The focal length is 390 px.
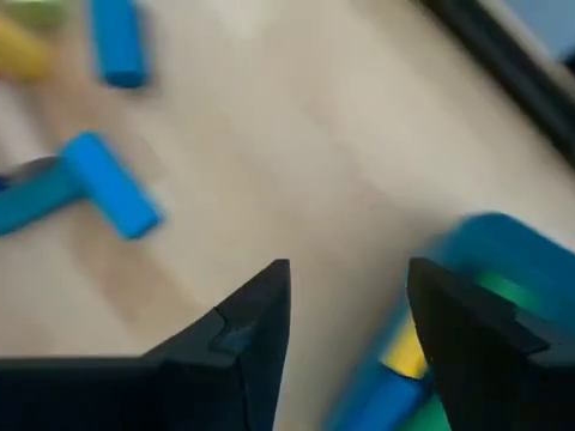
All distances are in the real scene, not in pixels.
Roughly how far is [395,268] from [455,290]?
17.3cm

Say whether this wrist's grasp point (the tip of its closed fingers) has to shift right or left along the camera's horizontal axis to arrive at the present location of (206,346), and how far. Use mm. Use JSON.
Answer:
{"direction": "left", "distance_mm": 29}

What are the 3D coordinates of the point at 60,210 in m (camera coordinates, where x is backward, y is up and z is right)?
(-0.281, 0.004, -0.159)

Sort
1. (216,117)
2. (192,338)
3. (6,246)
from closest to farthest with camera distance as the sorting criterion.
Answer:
(192,338), (216,117), (6,246)

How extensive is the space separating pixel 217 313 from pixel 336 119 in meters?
0.203

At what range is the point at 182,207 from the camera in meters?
0.269

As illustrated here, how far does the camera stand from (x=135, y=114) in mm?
274

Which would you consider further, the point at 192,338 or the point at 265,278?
the point at 265,278

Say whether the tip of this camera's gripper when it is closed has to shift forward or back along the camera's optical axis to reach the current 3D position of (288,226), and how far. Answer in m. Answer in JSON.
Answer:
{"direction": "forward", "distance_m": 0.150}

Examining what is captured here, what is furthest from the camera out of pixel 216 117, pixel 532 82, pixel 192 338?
pixel 216 117

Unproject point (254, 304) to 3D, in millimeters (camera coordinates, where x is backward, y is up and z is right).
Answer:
(-77, -17, -6)

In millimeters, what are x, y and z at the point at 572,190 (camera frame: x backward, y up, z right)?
(-233, 15, 178)

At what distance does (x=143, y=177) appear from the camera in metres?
0.273

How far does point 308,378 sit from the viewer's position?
25.7 cm

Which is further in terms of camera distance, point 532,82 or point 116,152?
point 116,152

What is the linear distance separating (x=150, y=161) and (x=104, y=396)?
25.4 centimetres

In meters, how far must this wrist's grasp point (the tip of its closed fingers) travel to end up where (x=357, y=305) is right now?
0.152

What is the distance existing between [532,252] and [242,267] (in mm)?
170

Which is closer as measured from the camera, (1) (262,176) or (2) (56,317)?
(1) (262,176)

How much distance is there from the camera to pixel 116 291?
10.84 inches

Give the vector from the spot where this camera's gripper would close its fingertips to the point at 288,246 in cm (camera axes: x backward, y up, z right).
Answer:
(-15.0, -0.2, -1.5)

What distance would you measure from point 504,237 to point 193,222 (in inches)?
7.43

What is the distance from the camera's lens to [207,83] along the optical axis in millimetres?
266

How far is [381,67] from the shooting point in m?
0.250

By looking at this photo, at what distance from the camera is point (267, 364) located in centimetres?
8.0

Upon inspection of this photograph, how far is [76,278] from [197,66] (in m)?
0.170

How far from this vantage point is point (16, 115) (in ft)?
0.848
